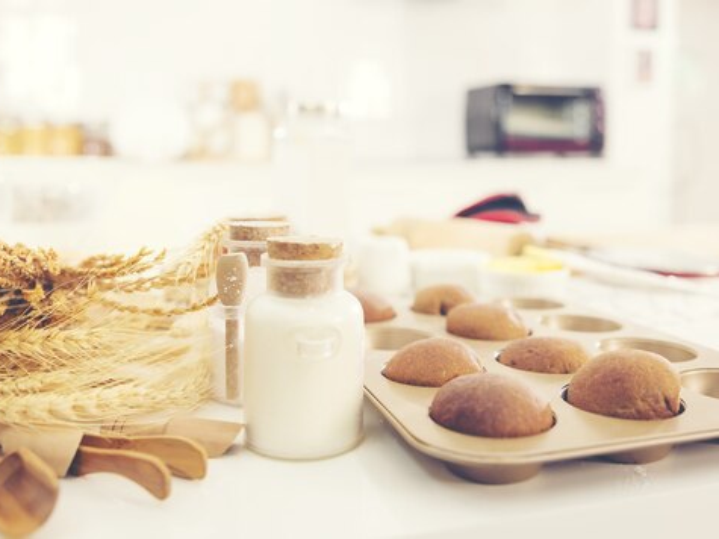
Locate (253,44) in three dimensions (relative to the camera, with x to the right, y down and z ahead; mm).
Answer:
(-476, -1010, 3465)

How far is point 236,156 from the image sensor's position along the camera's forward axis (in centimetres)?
325

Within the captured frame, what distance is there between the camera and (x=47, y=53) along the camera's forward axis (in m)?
3.25

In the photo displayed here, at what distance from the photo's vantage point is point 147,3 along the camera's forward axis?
10.8 feet

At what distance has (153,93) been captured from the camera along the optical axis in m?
3.35

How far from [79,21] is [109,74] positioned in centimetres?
24

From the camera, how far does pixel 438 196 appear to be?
3345 mm

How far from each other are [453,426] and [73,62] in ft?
10.4

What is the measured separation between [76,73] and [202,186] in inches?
30.6

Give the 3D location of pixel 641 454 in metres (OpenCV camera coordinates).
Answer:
(0.20, 0.13, 0.55)

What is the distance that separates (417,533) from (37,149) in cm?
299

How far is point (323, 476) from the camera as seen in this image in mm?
532

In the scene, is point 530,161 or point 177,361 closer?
point 177,361

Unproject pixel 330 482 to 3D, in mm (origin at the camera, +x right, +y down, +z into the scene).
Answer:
(-19, 144, 522)

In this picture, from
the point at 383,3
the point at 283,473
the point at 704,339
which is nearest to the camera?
the point at 283,473

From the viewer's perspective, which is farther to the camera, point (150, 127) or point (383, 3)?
point (383, 3)

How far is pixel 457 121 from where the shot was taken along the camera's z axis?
12.6 ft

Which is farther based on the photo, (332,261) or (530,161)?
(530,161)

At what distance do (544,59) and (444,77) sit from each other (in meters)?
0.58

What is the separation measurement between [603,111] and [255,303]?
127 inches

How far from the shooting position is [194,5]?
3.36 meters

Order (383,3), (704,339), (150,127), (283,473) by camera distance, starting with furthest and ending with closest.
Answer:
(383,3) > (150,127) > (704,339) > (283,473)

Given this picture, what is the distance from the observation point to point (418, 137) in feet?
12.5
